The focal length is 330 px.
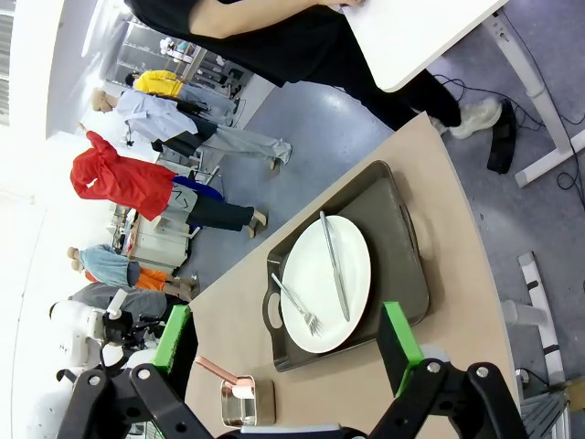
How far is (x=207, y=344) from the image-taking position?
1.050 metres

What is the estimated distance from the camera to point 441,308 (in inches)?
16.42

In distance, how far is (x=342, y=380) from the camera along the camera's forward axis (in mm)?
530

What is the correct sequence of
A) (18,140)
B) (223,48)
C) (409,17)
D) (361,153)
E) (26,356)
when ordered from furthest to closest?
1. (18,140)
2. (26,356)
3. (361,153)
4. (223,48)
5. (409,17)

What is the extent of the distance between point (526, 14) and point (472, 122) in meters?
0.731

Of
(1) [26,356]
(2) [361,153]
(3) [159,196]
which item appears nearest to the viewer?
(2) [361,153]

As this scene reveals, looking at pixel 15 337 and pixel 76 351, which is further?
pixel 15 337

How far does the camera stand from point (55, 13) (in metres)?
2.484

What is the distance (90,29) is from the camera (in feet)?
11.335

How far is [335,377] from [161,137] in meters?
2.175

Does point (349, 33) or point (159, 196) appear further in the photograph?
point (159, 196)

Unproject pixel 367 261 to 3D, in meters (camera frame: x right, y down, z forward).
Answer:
(0.121, 0.057, 0.527)

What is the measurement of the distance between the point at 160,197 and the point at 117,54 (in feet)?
13.589

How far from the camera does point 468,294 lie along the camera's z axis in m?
0.390

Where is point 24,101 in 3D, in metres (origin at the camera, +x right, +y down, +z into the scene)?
(-3.746, -1.738, 3.296)

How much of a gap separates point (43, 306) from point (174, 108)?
377.5cm

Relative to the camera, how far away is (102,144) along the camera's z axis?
86.88 inches

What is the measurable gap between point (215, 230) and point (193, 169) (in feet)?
3.590

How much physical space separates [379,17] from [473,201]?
909mm

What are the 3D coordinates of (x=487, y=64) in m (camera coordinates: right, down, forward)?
(0.972, -0.805, 1.323)

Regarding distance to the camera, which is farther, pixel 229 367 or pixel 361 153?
pixel 361 153

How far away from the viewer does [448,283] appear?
16.57 inches

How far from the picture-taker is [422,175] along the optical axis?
50.6cm
